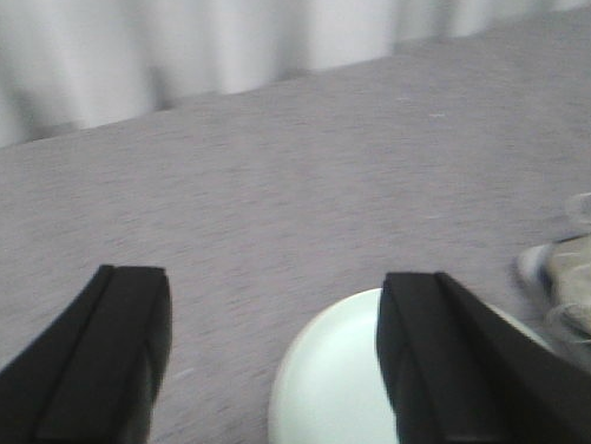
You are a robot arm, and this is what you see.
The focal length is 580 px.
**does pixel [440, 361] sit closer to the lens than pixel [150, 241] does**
yes

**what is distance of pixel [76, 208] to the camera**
around 18.7 in

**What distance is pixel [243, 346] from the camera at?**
around 15.7 in

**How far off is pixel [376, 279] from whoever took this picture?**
around 16.9 in

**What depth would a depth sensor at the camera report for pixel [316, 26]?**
around 22.3 in

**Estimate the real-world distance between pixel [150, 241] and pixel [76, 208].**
around 2.9 in

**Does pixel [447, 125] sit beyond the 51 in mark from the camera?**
no

